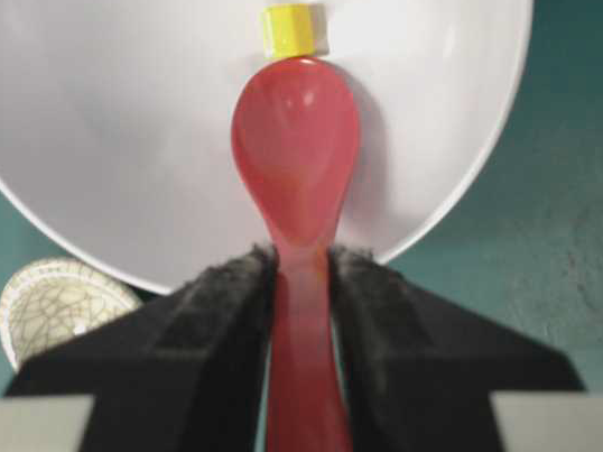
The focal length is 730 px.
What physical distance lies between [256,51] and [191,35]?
0.020 m

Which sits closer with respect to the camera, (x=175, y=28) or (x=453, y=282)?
(x=175, y=28)

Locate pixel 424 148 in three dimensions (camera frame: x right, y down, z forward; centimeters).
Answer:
(3.2, -2.0, 19.0)

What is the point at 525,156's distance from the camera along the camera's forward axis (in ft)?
0.755

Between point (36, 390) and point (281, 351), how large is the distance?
0.052m

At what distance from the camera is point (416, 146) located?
0.632 ft

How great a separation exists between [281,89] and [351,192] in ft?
0.112

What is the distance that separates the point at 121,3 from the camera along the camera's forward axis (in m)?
0.210

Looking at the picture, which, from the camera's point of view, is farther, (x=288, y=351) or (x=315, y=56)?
(x=315, y=56)

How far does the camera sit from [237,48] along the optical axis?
0.216 metres

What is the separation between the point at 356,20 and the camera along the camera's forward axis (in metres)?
0.207

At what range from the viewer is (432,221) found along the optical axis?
180 millimetres

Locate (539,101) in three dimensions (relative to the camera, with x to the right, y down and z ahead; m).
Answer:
(0.073, -0.038, 0.222)

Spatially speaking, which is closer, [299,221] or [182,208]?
[299,221]

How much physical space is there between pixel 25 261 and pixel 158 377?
220 mm

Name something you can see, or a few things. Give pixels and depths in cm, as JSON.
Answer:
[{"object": "red spoon", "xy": [295, 150], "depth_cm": 18.5}]

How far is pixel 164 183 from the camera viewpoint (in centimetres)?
21.4

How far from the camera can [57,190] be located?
0.656ft
